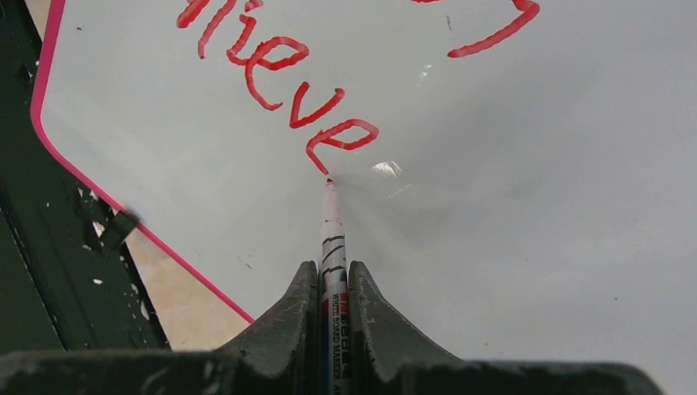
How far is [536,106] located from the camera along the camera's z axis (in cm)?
14.4

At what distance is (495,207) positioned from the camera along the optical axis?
0.559ft

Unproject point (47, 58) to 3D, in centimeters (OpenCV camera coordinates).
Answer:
(-15.3, -7.1, 21.5)

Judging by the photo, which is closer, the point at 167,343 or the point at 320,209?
the point at 320,209

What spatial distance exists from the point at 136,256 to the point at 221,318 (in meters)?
0.08

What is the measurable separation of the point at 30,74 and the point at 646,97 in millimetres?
359

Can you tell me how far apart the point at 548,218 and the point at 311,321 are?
0.11m

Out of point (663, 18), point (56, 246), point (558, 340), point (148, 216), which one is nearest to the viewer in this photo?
point (663, 18)

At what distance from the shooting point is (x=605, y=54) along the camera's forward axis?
0.13 m

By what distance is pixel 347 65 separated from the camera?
161mm

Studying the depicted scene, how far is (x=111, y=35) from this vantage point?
19.4 centimetres

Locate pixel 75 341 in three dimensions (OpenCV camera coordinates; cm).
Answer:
(-19.9, 10.5, 30.2)

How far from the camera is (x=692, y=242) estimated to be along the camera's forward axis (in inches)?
5.88

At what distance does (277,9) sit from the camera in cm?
16.0

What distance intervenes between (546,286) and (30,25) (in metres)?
0.36

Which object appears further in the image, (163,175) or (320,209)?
(163,175)

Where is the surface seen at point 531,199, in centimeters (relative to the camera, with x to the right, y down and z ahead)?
(7.1, 0.1, 16.3)

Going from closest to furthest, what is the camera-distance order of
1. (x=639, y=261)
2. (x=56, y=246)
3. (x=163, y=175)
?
1. (x=639, y=261)
2. (x=163, y=175)
3. (x=56, y=246)

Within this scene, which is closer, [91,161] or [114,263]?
[91,161]

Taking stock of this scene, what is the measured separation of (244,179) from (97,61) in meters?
0.09

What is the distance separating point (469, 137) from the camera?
159 mm

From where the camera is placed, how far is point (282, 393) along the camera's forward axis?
1.70 inches

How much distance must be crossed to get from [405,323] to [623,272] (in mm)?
124
